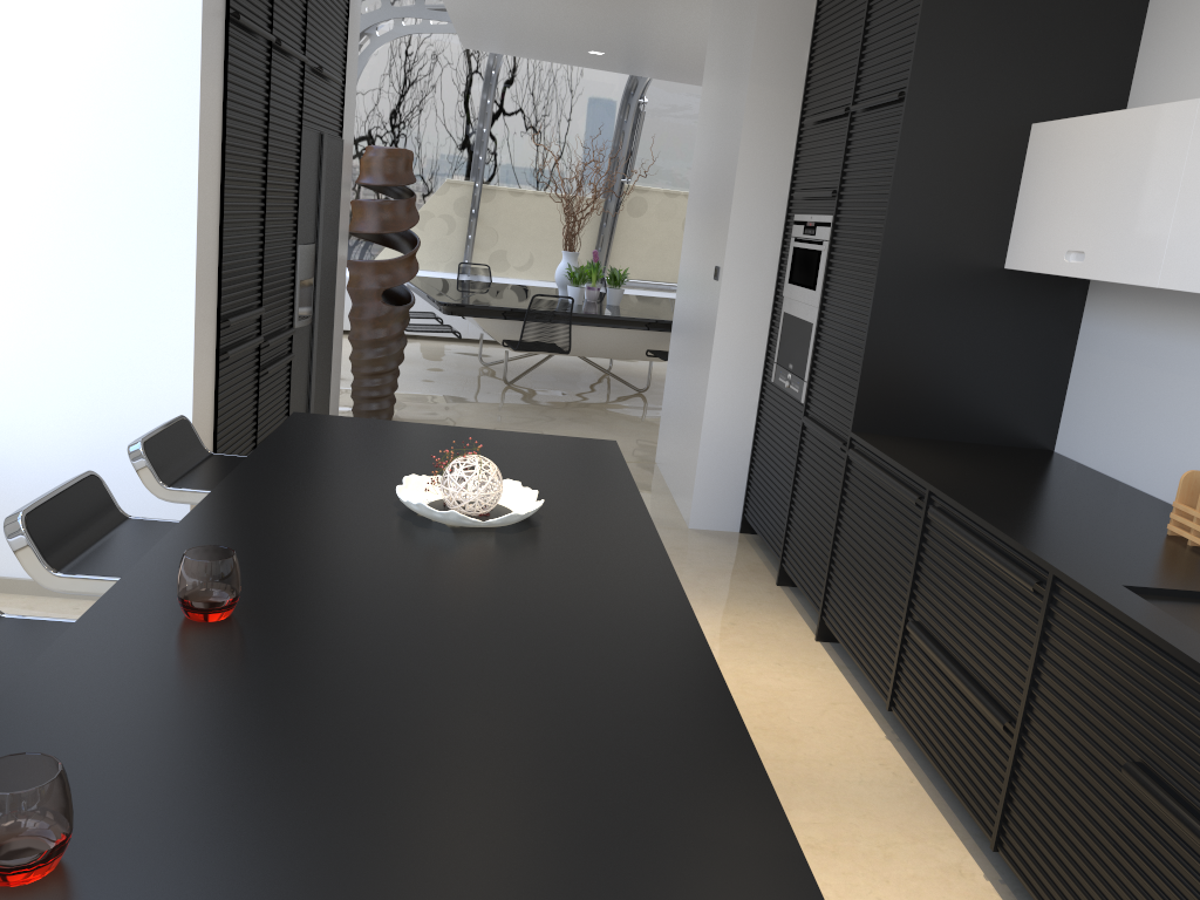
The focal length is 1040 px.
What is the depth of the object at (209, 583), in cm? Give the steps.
Edge pixels: (209, 545), (209, 622)
Real span ≈ 12.3 cm
Span in the image = 622 − 545 = 77 px
Distance = focal length × real span ÷ span in the image = 1040 × 12.3 ÷ 77 = 166.1 cm
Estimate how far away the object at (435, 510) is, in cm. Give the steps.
Edge pixels: (396, 495), (543, 502)
Real span ≈ 33.7 cm
Span in the image = √((543 − 396)² + (502 − 495)²) = 147 px
Distance = focal length × real span ÷ span in the image = 1040 × 33.7 ÷ 147 = 238.4 cm
